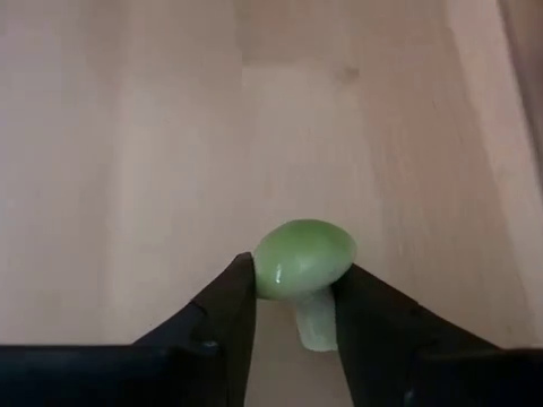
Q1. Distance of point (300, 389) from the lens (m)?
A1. It's roughly 0.11 metres from the lens.

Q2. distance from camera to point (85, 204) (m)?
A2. The depth is 0.12 metres.

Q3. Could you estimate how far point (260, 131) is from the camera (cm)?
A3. It's 14 centimetres away.

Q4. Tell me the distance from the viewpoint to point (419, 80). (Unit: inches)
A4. Roughly 6 inches.

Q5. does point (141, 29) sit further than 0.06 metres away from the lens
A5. Yes.

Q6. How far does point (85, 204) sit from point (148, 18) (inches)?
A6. I get 3 inches.

